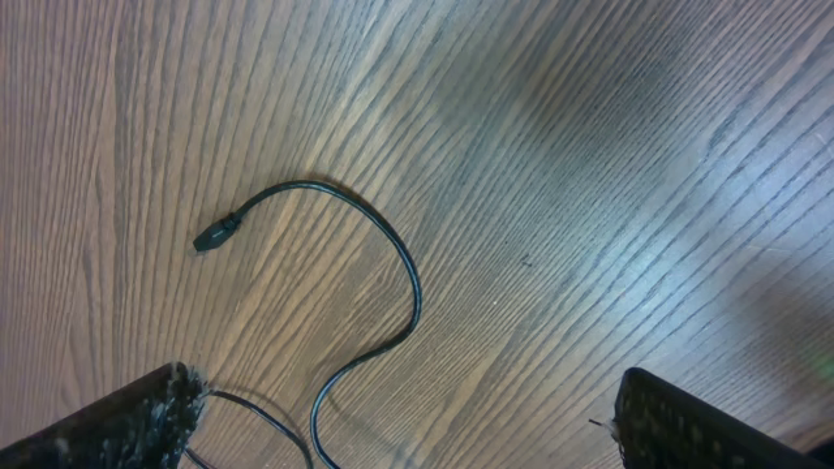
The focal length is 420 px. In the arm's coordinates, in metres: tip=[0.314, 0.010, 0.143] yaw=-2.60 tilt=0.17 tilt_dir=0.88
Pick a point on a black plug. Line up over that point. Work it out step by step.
Black plug: pixel (222, 229)
Where the gripper would land: (460, 166)
Offset right in the image ≈ -0.153 m
Offset up in the image ≈ -0.053 m
Image right, in the arm's axes = (cos(yaw), sin(yaw)) = (cos(-2.60), sin(-2.60)) = (-0.857, -0.516)
Image up, in the arm's axes = (-sin(yaw), cos(yaw)) = (0.516, -0.857)
Move = offset right · image right + offset up · image up = -0.153 · (-0.857, -0.516) + (-0.053) · (0.516, -0.857) = (0.104, 0.124) m
Target = tip + move = (0.314, 0.010) + (0.104, 0.124) = (0.418, 0.134) m
Distance to move = √(0.104² + 0.124²) = 0.162 m
Lined up to begin with (within 0.02 m)? 0.162 ≥ 0.02, so no
